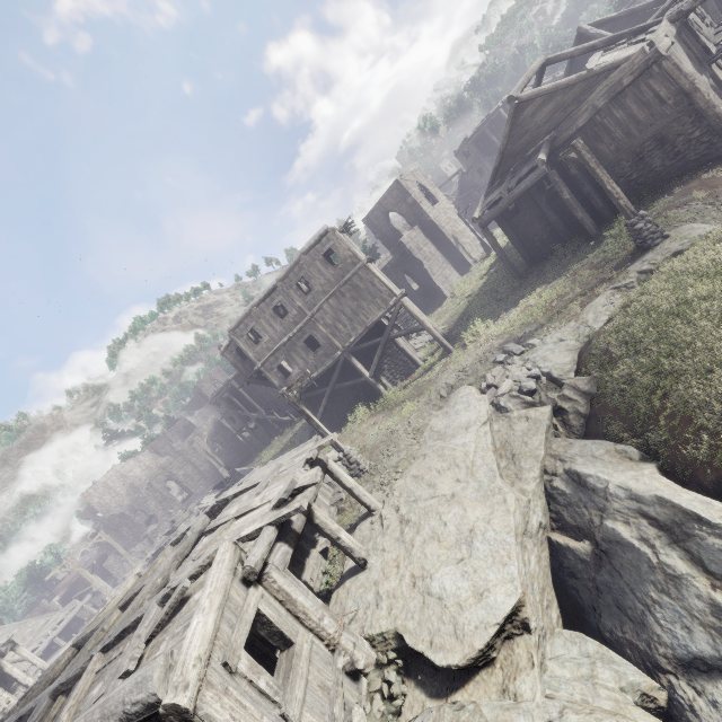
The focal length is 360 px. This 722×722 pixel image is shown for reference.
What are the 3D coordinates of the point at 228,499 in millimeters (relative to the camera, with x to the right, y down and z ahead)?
(-3769, 3930, 10266)

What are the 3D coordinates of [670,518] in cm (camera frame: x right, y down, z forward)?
(534, 272, 623)

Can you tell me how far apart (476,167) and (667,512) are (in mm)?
48509

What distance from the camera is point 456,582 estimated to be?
7012 millimetres

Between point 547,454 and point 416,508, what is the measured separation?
389cm

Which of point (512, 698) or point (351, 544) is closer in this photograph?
point (512, 698)

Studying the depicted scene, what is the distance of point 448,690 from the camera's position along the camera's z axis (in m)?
6.04

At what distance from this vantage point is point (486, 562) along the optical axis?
704 cm

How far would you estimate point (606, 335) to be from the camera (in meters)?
11.1

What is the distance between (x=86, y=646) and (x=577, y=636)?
11681mm

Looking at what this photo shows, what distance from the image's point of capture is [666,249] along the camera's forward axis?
12.7m

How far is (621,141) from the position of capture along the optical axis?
1694cm

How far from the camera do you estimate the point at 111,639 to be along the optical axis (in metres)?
7.71

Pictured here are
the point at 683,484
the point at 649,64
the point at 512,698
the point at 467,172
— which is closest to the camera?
the point at 512,698

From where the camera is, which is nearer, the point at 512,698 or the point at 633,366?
the point at 512,698

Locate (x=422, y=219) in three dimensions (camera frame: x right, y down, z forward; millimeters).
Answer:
(6089, -14021, 35750)

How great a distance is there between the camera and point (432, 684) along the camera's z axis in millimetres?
6305

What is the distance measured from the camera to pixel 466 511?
866cm

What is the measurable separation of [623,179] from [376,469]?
1839 centimetres

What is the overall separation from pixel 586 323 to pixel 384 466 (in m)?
9.02

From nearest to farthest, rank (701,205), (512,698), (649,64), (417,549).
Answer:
(512,698) < (417,549) < (701,205) < (649,64)

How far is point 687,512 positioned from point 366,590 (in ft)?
21.3

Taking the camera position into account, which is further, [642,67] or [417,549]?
[642,67]
